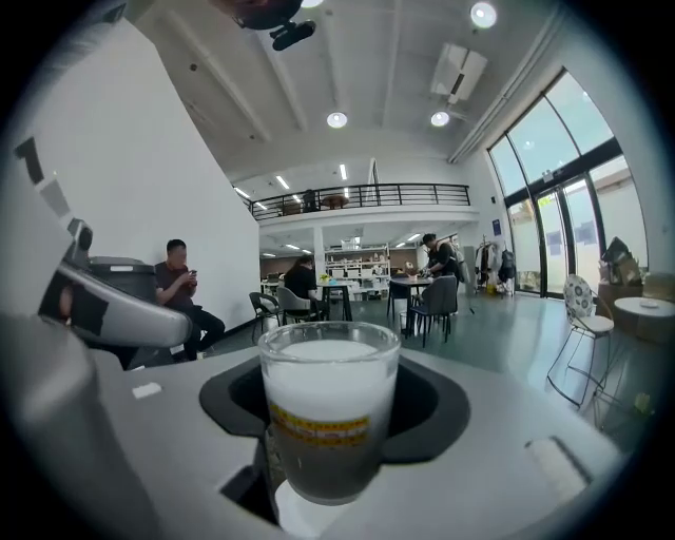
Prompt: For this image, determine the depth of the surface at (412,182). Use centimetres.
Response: 426 centimetres

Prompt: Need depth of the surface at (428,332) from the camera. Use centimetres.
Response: 184 centimetres

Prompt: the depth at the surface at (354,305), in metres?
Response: 3.75 metres

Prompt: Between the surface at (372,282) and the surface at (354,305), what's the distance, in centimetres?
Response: 88 centimetres

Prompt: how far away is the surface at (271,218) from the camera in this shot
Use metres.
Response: 4.24 metres

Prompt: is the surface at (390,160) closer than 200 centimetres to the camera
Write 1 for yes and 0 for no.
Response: 0

